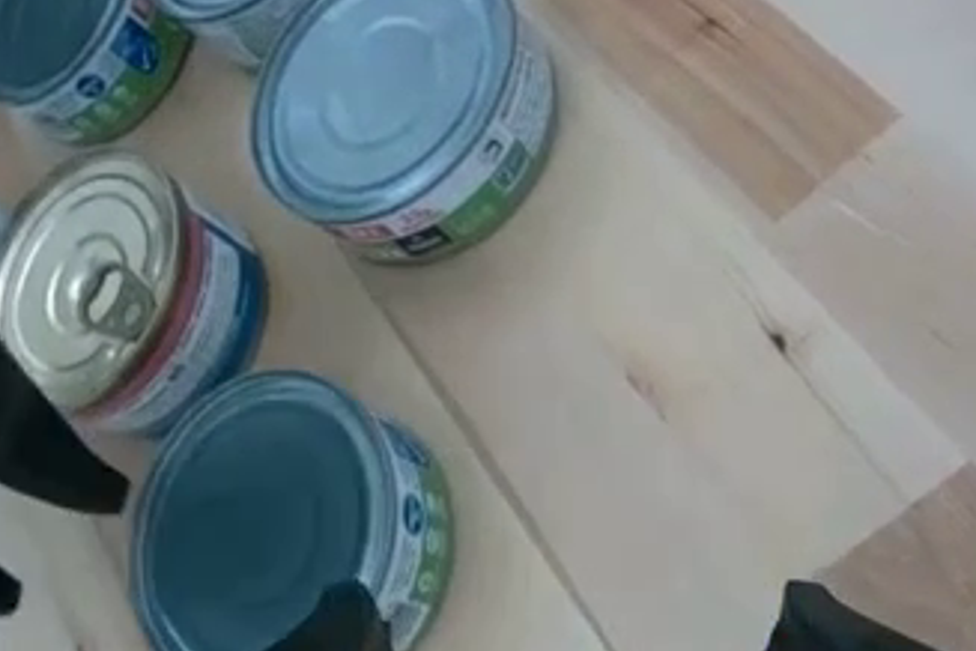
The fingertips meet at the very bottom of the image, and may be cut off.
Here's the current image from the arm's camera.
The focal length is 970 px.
- Report the blue-and-red labelled tin at (123, 297)'s offset above or below the gripper's aim line in the end effector's frame. Use cm.
- up by 0.7 centimetres
- In the left-right direction, how far is the blue-and-red labelled tin at (123, 297) from the fingers in cm?
- left by 11.6 centimetres
- How far left or right should I steer the arm to line up with the green-labelled tin at (76, 52) in cm?
- left by 15.6 centimetres
- Along the gripper's own up/down axis, how far is the green-labelled tin at (76, 52) from the gripper's pointing line in cm?
- up by 7.8 centimetres
- Quick check: fingertips to the green-labelled tin at (76, 52), along the approach axis, how far in cm?
- 27.3 centimetres
- How far forward must the end effector still travel before its fingertips draw even with the blue-and-red labelled tin at (123, 297) in cm?
- 18.3 centimetres
